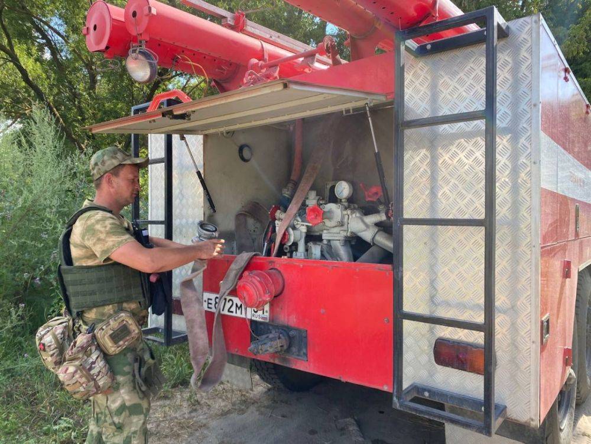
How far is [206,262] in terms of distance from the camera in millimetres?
2984

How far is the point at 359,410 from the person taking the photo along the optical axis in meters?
3.77

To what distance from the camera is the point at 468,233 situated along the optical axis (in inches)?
78.1

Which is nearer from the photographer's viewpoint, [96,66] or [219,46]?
[219,46]

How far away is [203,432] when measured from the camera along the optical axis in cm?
337

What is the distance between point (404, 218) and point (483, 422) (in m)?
0.94

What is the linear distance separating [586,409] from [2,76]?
1237cm

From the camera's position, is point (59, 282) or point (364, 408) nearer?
point (59, 282)

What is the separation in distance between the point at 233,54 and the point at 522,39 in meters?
2.17

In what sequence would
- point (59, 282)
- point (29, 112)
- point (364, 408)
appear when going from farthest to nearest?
point (29, 112) > point (364, 408) > point (59, 282)

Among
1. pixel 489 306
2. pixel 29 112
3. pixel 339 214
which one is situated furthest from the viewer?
pixel 29 112

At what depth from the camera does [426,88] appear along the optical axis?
2105 millimetres

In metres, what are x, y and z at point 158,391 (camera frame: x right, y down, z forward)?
(-0.79, 0.97, 2.54)

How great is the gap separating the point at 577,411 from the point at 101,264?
3.96 metres

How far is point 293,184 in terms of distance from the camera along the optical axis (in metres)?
3.69

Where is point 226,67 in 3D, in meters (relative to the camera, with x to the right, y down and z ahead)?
(-0.56, -1.25, 3.59)

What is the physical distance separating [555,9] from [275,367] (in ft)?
30.6

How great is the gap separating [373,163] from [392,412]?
211cm

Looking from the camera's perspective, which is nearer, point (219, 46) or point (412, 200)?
point (412, 200)

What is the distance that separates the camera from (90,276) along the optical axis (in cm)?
238

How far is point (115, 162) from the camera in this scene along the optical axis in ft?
8.41

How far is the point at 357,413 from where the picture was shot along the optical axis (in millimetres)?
3717

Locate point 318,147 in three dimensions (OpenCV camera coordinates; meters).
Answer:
(0.19, -0.59, 3.52)
